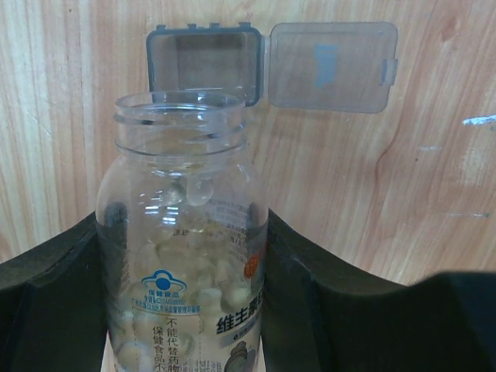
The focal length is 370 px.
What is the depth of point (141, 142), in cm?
9.5
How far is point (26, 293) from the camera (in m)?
0.066
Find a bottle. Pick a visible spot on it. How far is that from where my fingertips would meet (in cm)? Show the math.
Where the fingertips would meet: at (186, 210), depth ~ 14.9 cm
Bottle: at (183, 211), depth ~ 9.2 cm
Ahead = object depth - fingertip depth = 9.2 - 14.9 = -5.7 cm
Right of the fingertips ~ 0.2 cm
Down from the fingertips ~ -0.7 cm
Distance = sqrt(ahead**2 + right**2 + down**2) = sqrt((-5.7)**2 + 0.2**2 + (-0.7)**2) = 5.7 cm
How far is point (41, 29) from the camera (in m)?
0.137
